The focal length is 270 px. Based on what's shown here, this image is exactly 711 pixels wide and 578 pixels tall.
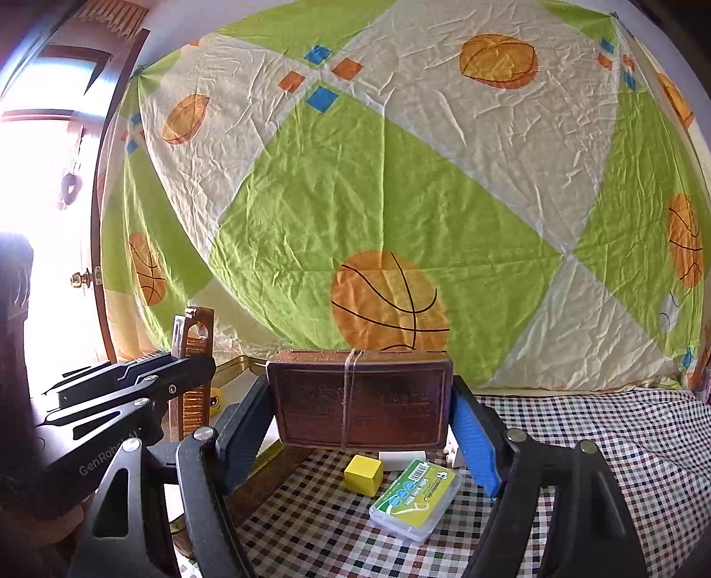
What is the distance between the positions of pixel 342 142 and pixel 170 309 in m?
0.451

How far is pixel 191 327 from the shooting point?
0.149 metres

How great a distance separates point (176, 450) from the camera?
0.211 feet

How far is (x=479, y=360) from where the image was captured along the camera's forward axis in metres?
0.324

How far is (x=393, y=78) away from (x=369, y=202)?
0.628 ft

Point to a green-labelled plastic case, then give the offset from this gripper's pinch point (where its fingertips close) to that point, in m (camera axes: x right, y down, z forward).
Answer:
(414, 500), offset (0.044, 0.118, 0.045)

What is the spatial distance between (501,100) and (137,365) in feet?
1.515

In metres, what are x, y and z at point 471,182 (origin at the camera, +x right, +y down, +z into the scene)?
(0.136, -0.148, 0.285)

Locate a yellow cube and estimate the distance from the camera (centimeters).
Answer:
[363,474], 20.5 centimeters

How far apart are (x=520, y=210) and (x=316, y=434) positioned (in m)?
0.323

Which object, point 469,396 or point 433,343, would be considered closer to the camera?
point 469,396

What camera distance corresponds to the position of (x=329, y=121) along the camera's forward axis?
1.013 feet

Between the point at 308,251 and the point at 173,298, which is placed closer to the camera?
the point at 308,251

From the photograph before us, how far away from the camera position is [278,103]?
0.318m

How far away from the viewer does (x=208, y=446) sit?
65mm

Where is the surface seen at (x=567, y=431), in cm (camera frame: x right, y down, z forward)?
(25.9, 15.6, 23.7)

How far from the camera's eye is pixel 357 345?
1.177ft

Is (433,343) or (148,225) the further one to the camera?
(148,225)

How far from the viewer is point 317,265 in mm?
354
